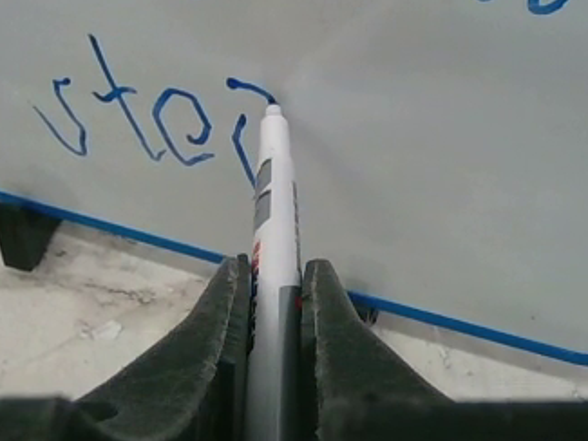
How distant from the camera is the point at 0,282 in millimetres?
308

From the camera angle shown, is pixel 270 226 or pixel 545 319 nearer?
pixel 270 226

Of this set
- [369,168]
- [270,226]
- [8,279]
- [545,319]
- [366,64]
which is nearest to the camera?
[270,226]

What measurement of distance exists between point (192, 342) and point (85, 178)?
17.6 cm

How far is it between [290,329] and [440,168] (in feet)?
0.30

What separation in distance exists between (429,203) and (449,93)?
0.137 feet

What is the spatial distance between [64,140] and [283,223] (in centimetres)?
13.1

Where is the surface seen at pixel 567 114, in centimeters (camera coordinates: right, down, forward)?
(6.6, -2.6, 16.8)

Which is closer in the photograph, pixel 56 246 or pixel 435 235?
pixel 435 235

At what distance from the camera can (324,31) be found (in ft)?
0.58

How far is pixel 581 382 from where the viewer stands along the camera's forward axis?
0.25m

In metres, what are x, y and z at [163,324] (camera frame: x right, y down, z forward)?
(-0.052, 0.041, 0.287)

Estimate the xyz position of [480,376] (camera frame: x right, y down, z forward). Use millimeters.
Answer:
(67, 56, 256)

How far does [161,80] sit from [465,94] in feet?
0.30

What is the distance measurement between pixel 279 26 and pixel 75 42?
0.07 m

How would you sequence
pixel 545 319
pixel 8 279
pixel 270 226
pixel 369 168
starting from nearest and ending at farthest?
1. pixel 270 226
2. pixel 369 168
3. pixel 545 319
4. pixel 8 279

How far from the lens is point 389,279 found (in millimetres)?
242

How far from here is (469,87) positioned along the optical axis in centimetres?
17.2

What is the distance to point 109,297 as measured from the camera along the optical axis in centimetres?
29.6

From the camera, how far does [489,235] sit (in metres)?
0.21

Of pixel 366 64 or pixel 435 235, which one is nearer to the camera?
pixel 366 64

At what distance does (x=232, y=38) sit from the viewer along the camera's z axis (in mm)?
189

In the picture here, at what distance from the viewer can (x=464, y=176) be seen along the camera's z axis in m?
0.20
